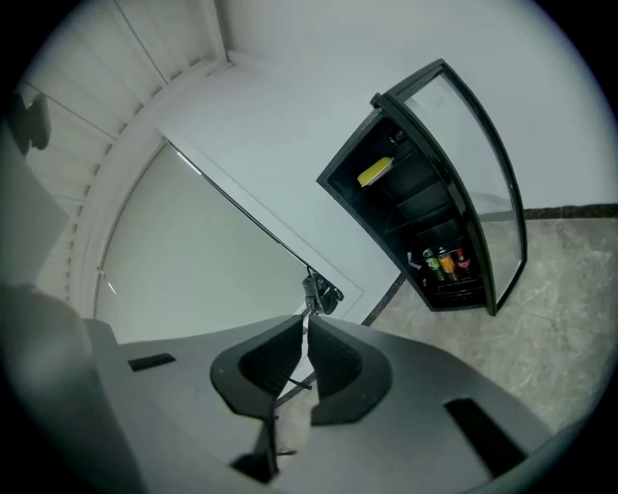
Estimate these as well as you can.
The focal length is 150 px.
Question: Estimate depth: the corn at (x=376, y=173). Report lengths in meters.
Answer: 0.520 m

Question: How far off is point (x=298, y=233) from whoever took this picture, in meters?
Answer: 0.963 m

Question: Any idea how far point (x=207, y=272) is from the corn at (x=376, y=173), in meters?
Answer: 1.347 m

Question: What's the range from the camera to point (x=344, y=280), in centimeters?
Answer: 104.1 cm

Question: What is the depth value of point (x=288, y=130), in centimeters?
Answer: 83.7 cm

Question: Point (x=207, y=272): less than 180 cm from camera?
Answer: yes

